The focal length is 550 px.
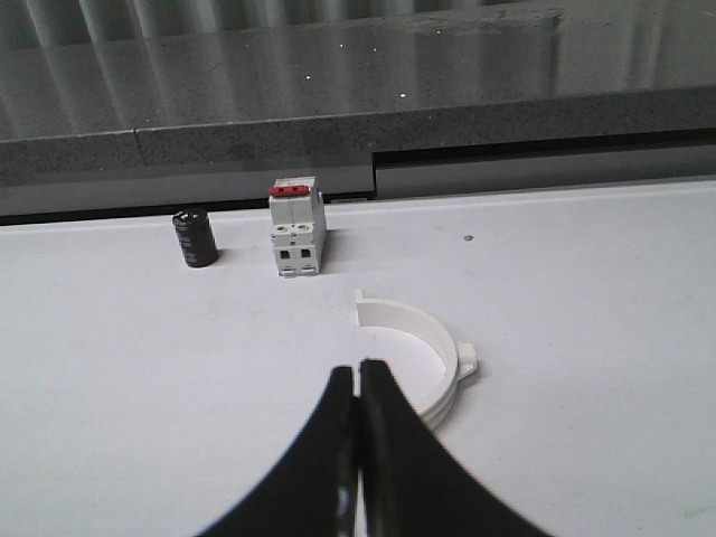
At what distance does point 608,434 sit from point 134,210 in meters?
0.51

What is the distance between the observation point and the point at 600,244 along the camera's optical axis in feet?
1.53

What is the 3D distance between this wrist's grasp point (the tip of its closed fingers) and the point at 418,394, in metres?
0.23

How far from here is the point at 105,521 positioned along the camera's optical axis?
287 millimetres

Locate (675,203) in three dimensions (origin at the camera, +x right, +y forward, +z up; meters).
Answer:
(0.296, 0.514, 0.049)

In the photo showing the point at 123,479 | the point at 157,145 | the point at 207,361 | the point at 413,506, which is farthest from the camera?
the point at 157,145

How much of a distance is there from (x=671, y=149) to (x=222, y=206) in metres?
0.46

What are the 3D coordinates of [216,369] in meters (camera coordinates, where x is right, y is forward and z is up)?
(-0.094, 0.378, -0.078)

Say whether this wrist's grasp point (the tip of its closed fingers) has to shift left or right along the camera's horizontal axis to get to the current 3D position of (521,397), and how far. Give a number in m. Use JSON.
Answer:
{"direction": "right", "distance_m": 0.097}

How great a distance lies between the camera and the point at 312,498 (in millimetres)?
68

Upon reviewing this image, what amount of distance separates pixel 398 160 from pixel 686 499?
1.252ft

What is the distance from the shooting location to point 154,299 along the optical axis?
45.9cm

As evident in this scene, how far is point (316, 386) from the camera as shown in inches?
14.01

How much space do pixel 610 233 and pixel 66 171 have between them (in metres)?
0.53

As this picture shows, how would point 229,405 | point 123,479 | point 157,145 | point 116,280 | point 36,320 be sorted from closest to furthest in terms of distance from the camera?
1. point 123,479
2. point 229,405
3. point 36,320
4. point 116,280
5. point 157,145

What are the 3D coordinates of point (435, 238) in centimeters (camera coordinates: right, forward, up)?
(7.4, 50.2, 1.5)

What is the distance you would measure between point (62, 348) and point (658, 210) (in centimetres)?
51.4

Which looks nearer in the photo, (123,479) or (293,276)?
(123,479)

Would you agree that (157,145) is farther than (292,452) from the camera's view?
Yes

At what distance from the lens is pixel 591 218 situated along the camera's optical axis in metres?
0.50

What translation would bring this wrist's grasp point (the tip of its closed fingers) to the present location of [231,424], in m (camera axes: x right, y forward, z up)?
(-0.078, 0.219, -0.070)

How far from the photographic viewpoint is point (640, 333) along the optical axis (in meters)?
0.37

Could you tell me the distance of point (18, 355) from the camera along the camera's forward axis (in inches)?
16.28

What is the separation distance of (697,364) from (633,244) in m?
0.14

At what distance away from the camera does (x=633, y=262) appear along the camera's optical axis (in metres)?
0.44

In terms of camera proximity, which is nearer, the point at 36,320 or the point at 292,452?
the point at 292,452

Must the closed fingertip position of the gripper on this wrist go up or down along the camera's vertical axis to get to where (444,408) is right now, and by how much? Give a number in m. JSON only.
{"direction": "down", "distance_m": 0.056}
